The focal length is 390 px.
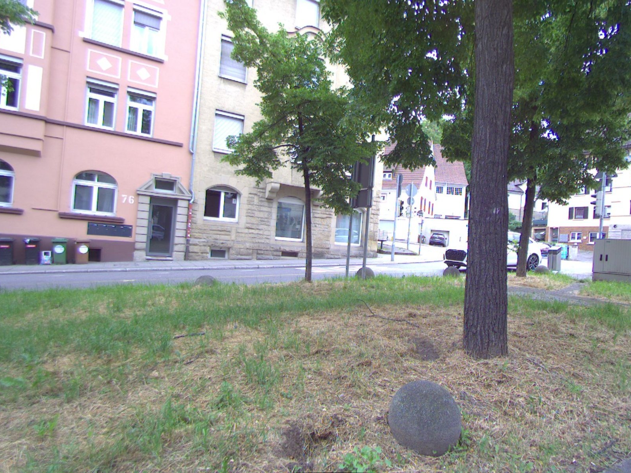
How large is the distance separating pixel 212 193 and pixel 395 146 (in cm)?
1893

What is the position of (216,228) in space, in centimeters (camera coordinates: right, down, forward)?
(-443, -35, 1770)

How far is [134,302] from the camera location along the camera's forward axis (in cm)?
574

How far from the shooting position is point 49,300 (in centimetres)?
588

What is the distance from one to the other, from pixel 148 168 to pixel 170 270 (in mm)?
5270

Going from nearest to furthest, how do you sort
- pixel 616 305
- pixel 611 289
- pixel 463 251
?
1. pixel 463 251
2. pixel 616 305
3. pixel 611 289

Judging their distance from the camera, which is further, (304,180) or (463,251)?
(304,180)

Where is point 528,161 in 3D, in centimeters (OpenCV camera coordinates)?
(592, -200, 1049)

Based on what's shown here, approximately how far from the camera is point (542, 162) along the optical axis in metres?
11.0

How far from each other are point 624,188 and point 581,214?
729 centimetres

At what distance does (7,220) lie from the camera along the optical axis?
47.3 feet

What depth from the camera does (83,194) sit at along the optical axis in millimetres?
15845

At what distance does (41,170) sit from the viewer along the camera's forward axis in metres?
14.8

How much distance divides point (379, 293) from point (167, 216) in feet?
43.0

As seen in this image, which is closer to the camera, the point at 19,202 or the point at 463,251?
the point at 463,251

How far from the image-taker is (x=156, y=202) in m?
16.8

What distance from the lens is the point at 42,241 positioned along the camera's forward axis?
48.4 feet

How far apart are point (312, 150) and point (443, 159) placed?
2.47 meters

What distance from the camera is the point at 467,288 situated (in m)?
3.94

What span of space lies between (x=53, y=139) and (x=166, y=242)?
5.40 metres

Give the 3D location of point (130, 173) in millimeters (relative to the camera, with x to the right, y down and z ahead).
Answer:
(-7427, -2427, 16071)

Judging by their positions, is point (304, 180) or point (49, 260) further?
point (49, 260)

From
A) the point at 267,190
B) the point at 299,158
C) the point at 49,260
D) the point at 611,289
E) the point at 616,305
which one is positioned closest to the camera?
the point at 616,305
